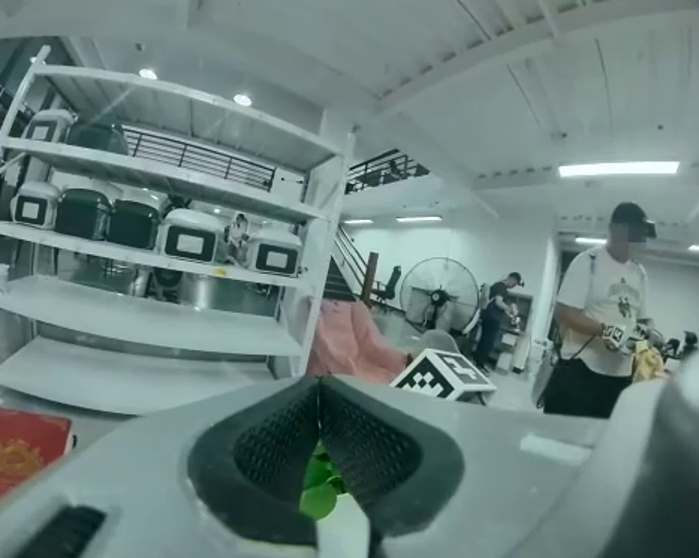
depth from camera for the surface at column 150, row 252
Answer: 2.9 ft.
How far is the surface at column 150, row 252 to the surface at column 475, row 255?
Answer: 16.4 ft.
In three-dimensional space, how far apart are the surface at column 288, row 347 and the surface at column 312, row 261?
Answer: 2.0 ft.
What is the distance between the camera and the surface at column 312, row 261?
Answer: 5.1 ft.
